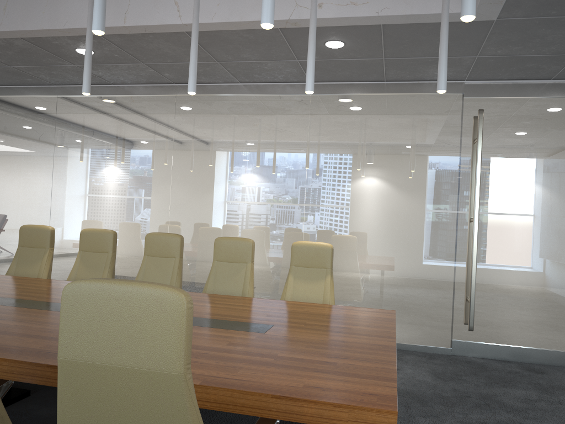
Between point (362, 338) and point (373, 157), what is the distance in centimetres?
382

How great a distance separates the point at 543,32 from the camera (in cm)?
462

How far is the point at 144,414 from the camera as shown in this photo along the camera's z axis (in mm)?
1522

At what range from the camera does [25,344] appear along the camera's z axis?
8.41ft

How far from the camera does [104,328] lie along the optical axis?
1516 millimetres

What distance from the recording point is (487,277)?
6200 millimetres

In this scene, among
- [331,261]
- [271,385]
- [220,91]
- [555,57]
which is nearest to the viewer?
[271,385]

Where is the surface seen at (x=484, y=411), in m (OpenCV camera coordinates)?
(1.80, 1.78, 4.38)

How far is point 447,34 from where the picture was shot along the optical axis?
3.64m

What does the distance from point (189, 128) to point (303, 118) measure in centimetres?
169

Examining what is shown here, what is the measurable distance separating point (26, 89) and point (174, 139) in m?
2.67

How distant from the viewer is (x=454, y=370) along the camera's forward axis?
558cm

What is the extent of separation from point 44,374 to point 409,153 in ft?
17.1

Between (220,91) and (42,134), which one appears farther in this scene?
(42,134)

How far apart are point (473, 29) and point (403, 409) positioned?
3.56m

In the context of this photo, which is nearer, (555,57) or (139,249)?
(555,57)

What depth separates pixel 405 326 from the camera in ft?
20.9

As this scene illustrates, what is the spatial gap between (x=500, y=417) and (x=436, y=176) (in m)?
3.06

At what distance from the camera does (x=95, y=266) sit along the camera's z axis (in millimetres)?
5362

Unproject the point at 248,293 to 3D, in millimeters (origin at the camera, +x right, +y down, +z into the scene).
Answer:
(-341, 823, 4912)

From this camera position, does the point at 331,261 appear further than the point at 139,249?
No

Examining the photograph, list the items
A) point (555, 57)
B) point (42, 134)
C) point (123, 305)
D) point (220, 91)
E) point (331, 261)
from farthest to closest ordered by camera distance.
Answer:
point (42, 134), point (220, 91), point (555, 57), point (331, 261), point (123, 305)

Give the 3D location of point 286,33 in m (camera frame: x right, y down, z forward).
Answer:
(0.04, -1.81, 4.96)
